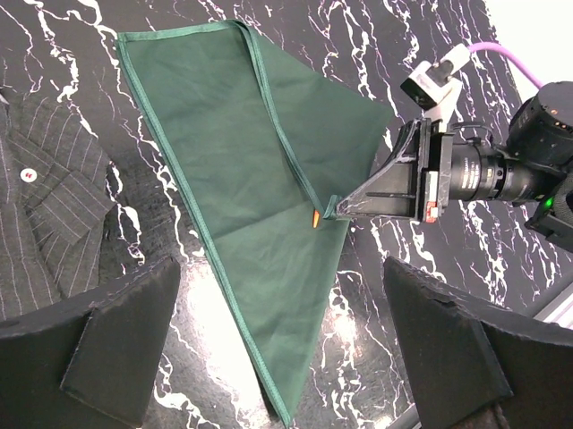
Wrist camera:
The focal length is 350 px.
Along the camera's viewing axis, pixel (506, 377) is 69 millimetres out.
Along the camera's viewing axis, pixel (280, 71) is 455 millimetres out.
In camera coordinates, pixel (342, 247) has a depth of 459 millimetres.
In this image, the depth of pixel (79, 385) is roughly 75 millimetres.
Taking depth into account, pixel (280, 71) and pixel (79, 385) are 444 millimetres apart.
Looking through the camera, pixel (362, 365) is about 449 millimetres away.
Pixel (48, 71) appears at a camera distance of 339 millimetres.
Pixel (346, 54) sits 509 millimetres from the camera.
